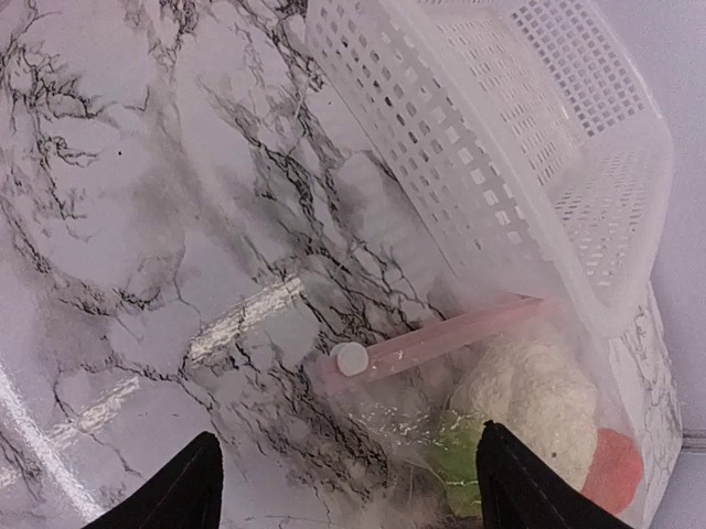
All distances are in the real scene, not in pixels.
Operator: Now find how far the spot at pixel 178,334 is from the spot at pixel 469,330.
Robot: 16.0 centimetres
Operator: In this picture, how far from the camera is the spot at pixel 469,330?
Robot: 21.6 centimetres
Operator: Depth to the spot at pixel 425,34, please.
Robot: 11.4 centimetres
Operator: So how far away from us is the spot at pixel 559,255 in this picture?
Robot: 12.2 centimetres
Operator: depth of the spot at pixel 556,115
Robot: 33.9 centimetres
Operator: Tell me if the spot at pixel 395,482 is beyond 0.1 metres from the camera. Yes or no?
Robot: yes
